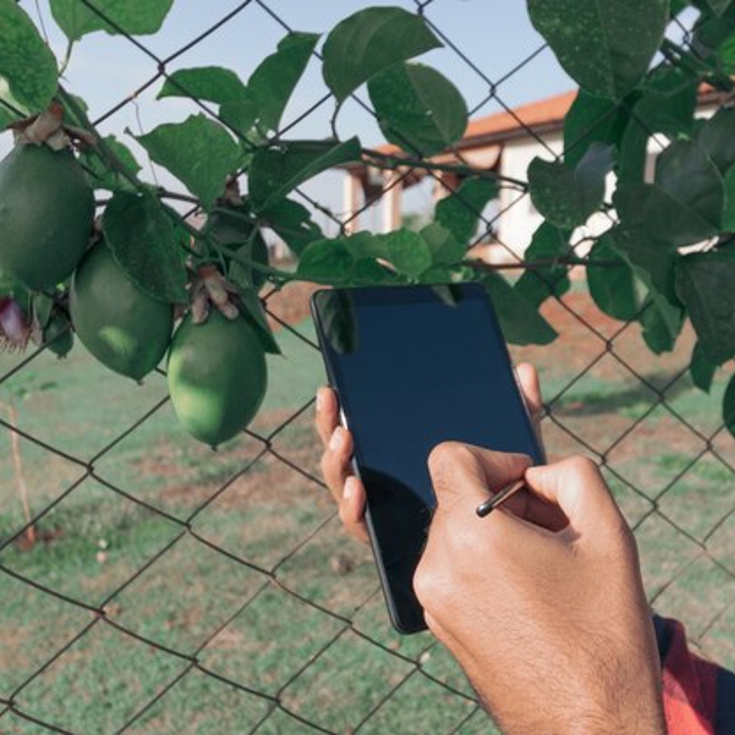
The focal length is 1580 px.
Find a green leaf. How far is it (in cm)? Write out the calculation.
Position in the image: (293, 168)
Opposite edges: (249, 187), (358, 140)
Apparent span = √((358 − 249)² + (187 − 140)²) = 119 px
Actual span ≈ 6.9 cm
Depth = focal length × actual span / apparent span = 1580 × 6.9 / 119 = 91.6 cm
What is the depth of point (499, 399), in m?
0.893
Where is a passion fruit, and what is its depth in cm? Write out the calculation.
Position in the image: (37, 214)
Opposite edges: (37, 145), (37, 289)
Apparent span = 289 − 145 = 144 px
Actual span ≈ 7.1 cm
Depth = focal length × actual span / apparent span = 1580 × 7.1 / 144 = 77.9 cm
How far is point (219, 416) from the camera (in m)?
0.838
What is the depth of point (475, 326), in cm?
91.5
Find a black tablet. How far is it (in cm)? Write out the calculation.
Position in the image: (416, 404)
Opposite edges: (409, 630), (420, 288)
Apparent span = √((420 − 409)² + (630 − 288)²) = 342 px
Actual span ≈ 19.1 cm
Depth = focal length × actual span / apparent span = 1580 × 19.1 / 342 = 88.2 cm
